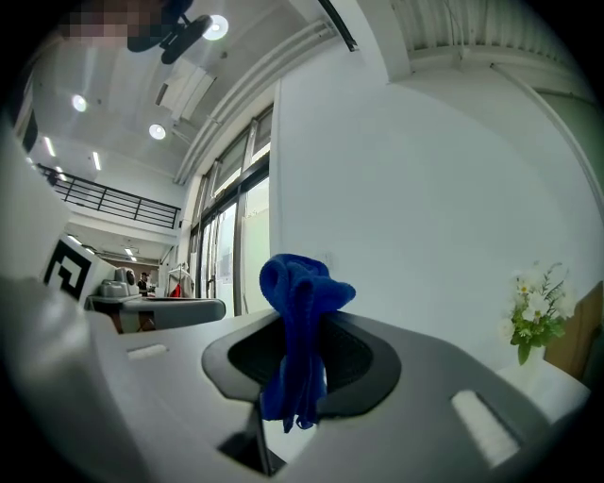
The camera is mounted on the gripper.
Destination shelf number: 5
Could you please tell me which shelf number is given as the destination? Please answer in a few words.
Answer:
Shelf number 5
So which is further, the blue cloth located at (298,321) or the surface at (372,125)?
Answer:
the surface at (372,125)
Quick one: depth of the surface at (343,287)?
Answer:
9.8 centimetres
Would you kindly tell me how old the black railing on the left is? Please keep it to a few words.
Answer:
Can't tell from the photo
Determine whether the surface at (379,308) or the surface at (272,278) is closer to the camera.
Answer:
the surface at (272,278)
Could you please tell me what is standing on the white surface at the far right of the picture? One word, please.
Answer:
Flowers
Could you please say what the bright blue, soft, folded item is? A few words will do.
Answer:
A blue cloth
